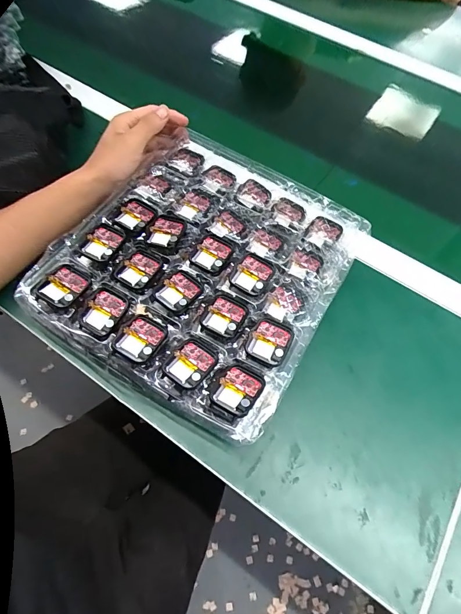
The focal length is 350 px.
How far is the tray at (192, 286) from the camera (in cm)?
36.6
